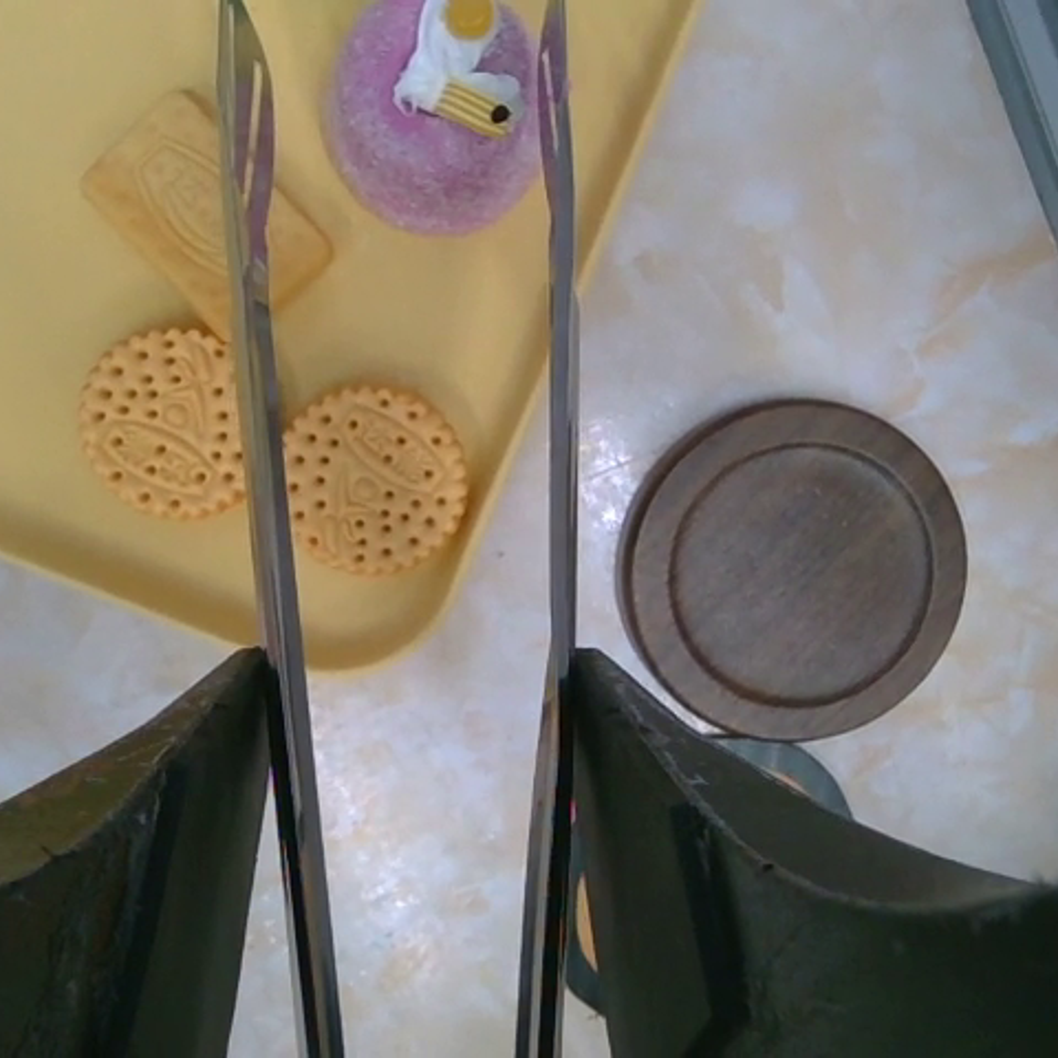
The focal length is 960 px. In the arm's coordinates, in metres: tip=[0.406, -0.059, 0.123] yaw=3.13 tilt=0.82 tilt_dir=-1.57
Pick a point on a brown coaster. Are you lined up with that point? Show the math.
Brown coaster: pixel (792, 541)
Spot straight below the gripper: (428, 598)
Offset right in the picture: about 0.095 m
Offset up in the picture: about 0.015 m
Picture right, in the arm's axes = (cos(yaw), sin(yaw)) = (cos(3.13), sin(3.13)) = (-1.000, 0.012)
Picture up, in the arm's axes = (-sin(yaw), cos(yaw)) = (-0.012, -1.000)
Move = offset right * picture right + offset up * picture up = 0.095 * (-1.000, 0.012) + 0.015 * (-0.012, -1.000) = (-0.095, -0.014) m
New position = tip + move = (0.406, -0.059) + (-0.095, -0.014) = (0.311, -0.073) m
Length of the move = sqrt((-0.095)^2 + (-0.014)^2) = 0.096 m
Lined up (within 0.02 m)? 0.096 >= 0.02, so no
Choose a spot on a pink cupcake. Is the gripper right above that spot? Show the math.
Pink cupcake: pixel (441, 175)
Spot straight below the gripper: (428, 598)
Offset right in the picture: about 0.003 m
Offset up in the picture: about 0.097 m
Picture right, in the arm's axes = (cos(yaw), sin(yaw)) = (cos(3.13), sin(3.13)) = (-1.000, 0.012)
Picture up, in the arm's axes = (-sin(yaw), cos(yaw)) = (-0.012, -1.000)
Move = offset right * picture right + offset up * picture up = 0.003 * (-1.000, 0.012) + 0.097 * (-0.012, -1.000) = (-0.004, -0.097) m
New position = tip + move = (0.406, -0.059) + (-0.004, -0.097) = (0.402, -0.156) m
Length of the move = sqrt((-0.004)^2 + (-0.097)^2) = 0.097 m
Lined up (within 0.02 m)? 0.097 >= 0.02, so no
